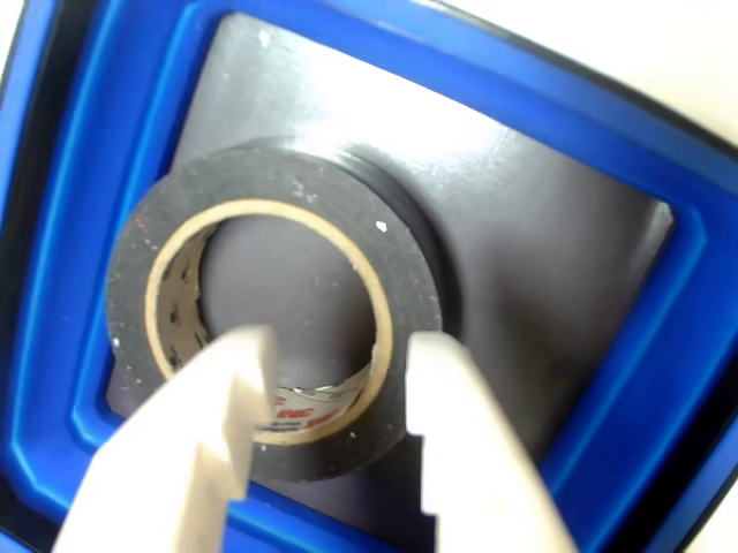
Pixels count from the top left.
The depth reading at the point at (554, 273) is 152mm.
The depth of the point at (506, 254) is 153mm.
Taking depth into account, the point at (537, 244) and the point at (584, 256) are 24mm apart.
